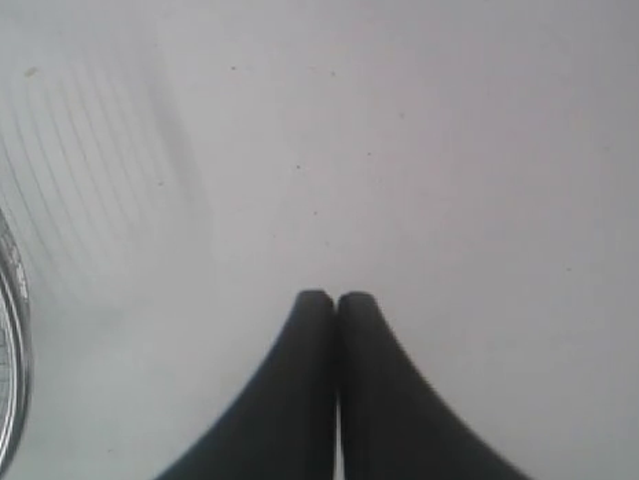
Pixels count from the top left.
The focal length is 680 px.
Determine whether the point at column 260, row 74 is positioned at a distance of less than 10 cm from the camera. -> nope
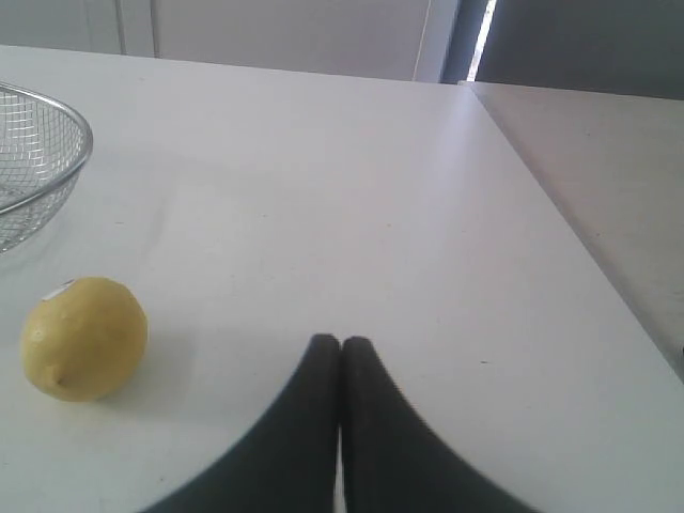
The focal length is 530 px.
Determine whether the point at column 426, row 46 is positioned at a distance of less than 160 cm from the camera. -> yep
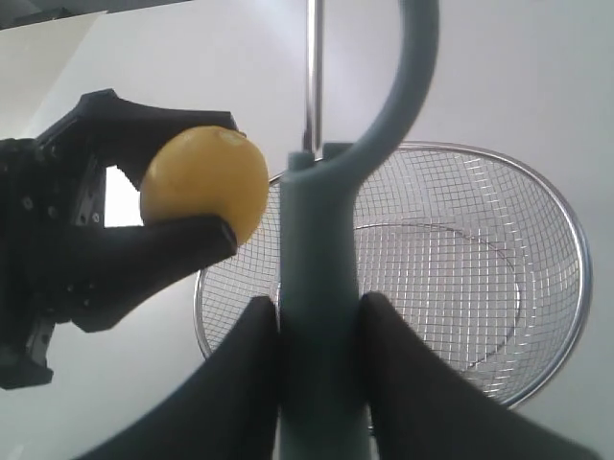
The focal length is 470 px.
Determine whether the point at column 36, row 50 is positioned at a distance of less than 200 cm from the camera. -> yep
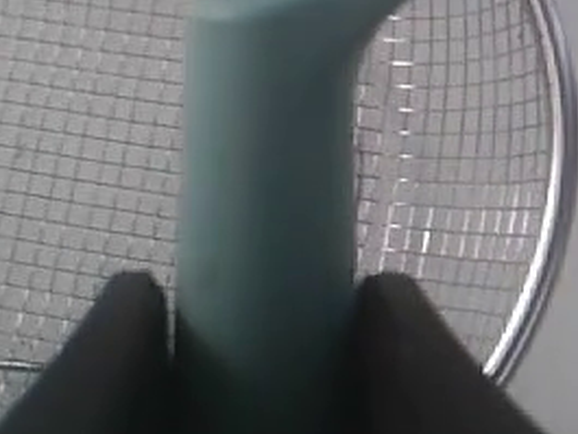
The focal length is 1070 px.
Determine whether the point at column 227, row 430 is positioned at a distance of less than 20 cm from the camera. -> yep
